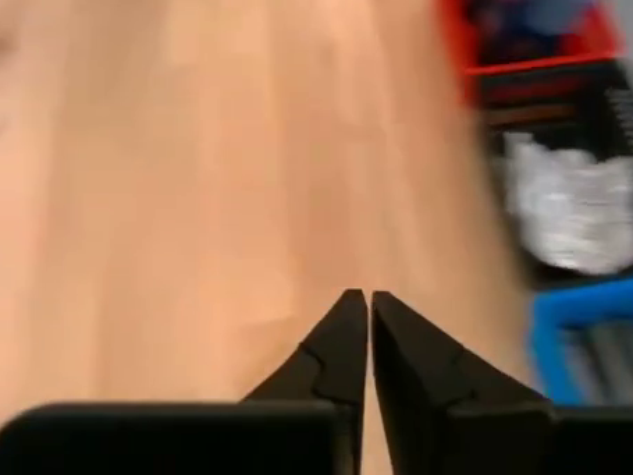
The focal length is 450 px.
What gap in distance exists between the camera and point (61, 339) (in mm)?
315

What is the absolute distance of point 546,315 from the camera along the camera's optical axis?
0.244 metres

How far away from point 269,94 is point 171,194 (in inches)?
4.59

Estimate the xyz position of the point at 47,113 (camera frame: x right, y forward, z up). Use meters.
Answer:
(-0.229, 0.389, 0.106)

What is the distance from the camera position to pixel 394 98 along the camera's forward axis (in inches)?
14.56

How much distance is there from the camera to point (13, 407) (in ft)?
0.986

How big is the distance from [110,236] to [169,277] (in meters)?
0.059

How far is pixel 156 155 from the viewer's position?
366 mm

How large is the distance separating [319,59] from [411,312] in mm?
343

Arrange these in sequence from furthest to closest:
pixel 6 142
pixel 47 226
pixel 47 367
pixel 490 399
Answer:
1. pixel 6 142
2. pixel 47 226
3. pixel 47 367
4. pixel 490 399

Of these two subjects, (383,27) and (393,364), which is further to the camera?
(383,27)

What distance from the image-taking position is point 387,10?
1.330 feet

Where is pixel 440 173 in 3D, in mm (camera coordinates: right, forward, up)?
(95, 341, 49)

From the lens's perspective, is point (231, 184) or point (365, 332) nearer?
point (365, 332)

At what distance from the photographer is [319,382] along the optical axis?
64mm

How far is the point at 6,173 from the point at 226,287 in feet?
0.697

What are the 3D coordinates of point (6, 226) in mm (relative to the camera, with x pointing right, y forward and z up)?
(-238, 351, 9)

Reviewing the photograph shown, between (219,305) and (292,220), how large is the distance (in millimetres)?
80

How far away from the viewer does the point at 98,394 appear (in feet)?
0.982

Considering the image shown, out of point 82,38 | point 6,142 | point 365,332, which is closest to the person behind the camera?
point 365,332

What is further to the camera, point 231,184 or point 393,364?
point 231,184

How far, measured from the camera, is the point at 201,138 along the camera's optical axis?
36.8cm
